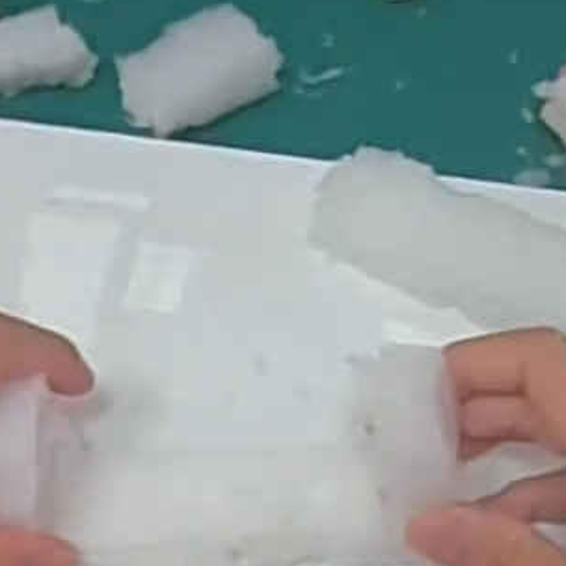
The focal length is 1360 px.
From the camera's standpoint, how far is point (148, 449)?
0.390m

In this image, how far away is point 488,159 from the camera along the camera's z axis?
45.6 cm

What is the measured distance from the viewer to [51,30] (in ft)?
1.511

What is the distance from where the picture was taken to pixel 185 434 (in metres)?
0.393

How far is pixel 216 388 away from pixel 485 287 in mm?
86

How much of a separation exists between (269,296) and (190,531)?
83 mm

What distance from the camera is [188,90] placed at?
0.455m

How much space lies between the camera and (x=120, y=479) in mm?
383

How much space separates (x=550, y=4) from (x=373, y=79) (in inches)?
2.88

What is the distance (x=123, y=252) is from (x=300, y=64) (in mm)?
96

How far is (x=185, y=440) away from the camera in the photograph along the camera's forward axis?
392mm

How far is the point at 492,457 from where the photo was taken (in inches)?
15.17

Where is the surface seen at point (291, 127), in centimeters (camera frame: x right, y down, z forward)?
(0.3, -5.3, 46.2)

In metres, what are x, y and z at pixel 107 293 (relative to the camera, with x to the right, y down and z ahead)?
(-0.054, 0.003, 0.431)

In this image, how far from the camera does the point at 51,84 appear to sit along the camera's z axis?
0.474 meters

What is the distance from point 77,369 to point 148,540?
0.050 meters

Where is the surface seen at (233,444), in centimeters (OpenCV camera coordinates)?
(-1.3, 4.5, 38.7)
